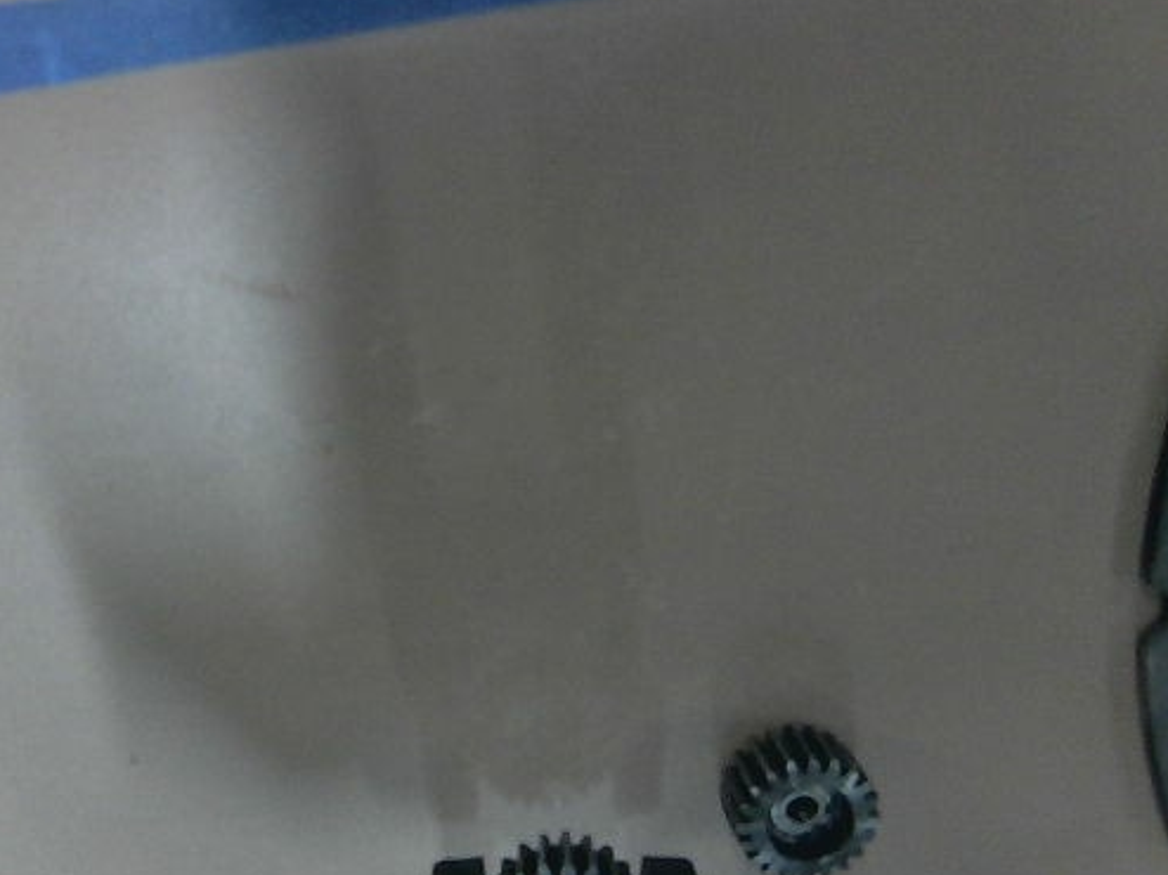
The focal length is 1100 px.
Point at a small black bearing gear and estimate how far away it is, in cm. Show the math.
Location: (797, 800)
Opposite edges: (764, 736), (836, 870)
Size in pixels = √((836 − 764)² + (870 − 736)²) = 152 px
Actual size ≈ 2.3 cm
Distance = focal length × actual size / size in pixels = 1100 × 2.3 / 152 = 16.6 cm
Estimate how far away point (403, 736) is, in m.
0.17
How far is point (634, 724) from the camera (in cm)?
16.9
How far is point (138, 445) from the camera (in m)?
0.15
